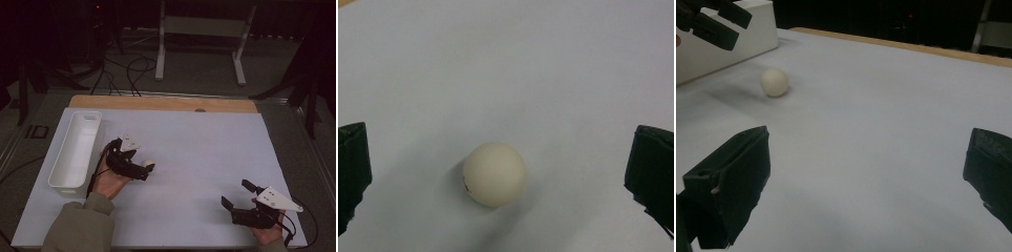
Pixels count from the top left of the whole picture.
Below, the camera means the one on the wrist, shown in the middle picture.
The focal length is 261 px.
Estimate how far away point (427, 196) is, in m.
0.18
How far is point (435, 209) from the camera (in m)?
0.17
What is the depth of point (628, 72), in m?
0.24
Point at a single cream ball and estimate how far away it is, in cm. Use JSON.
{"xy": [494, 174], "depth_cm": 15.0}
